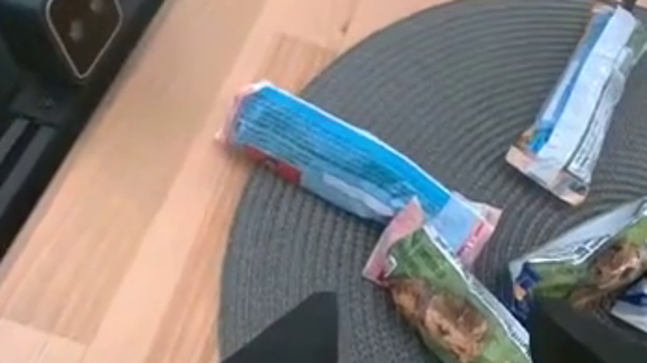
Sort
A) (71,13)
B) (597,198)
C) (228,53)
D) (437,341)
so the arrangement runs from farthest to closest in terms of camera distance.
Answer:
(228,53), (597,198), (71,13), (437,341)

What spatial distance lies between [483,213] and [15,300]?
199 mm

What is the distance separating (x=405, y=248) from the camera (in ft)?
0.81

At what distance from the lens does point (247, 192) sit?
0.916ft

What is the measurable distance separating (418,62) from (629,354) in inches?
10.27

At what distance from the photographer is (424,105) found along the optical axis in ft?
1.01

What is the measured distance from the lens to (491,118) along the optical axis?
12.14 inches

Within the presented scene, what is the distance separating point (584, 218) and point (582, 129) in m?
0.04

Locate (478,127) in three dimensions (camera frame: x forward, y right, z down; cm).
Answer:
(30.5, 7.9, -2.7)

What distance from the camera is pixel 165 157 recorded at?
0.29m

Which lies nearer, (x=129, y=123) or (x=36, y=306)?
(x=36, y=306)

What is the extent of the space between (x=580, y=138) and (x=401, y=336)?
0.13 m

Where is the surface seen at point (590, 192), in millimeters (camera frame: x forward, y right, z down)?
(291, 133, 5)

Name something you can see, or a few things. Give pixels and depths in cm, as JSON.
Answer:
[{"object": "pale blue bar", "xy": [344, 159], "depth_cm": 26.4}, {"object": "green-and-red bar", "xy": [465, 336], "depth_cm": 22.6}]

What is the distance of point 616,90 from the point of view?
0.30 metres

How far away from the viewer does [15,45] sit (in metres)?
0.27

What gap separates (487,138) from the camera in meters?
0.30

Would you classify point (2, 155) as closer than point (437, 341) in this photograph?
No
